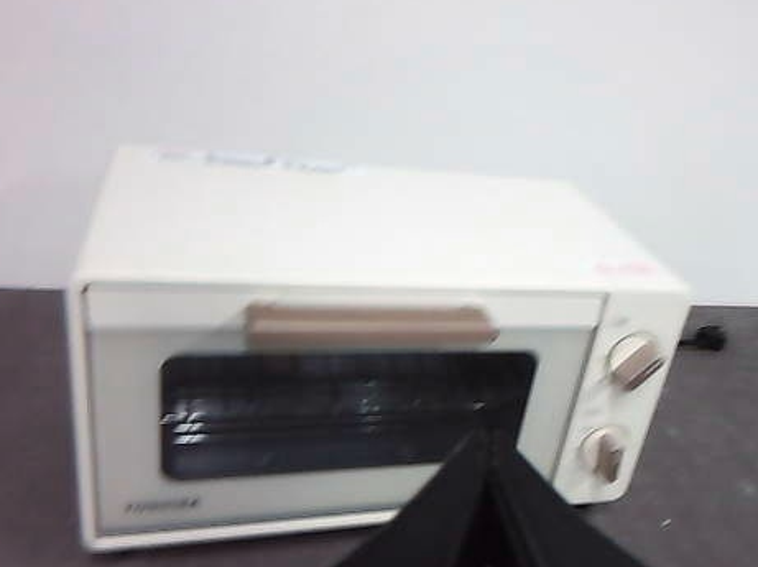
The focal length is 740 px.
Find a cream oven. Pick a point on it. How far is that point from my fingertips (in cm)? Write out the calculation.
Where the fingertips would meet: at (492, 487), depth ~ 12.3 cm
Cream oven: at (293, 331), depth ~ 37.8 cm
Ahead = object depth - fingertip depth = 37.8 - 12.3 = 25.5 cm
Right of the fingertips ~ -9.9 cm
Down from the fingertips ~ -1.8 cm
Total distance = sqrt(ahead**2 + right**2 + down**2) = sqrt(25.5**2 + (-9.9)**2 + (-1.8)**2) = 27.4 cm
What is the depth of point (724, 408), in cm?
77.1
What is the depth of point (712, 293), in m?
1.014
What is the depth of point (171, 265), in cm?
38.2
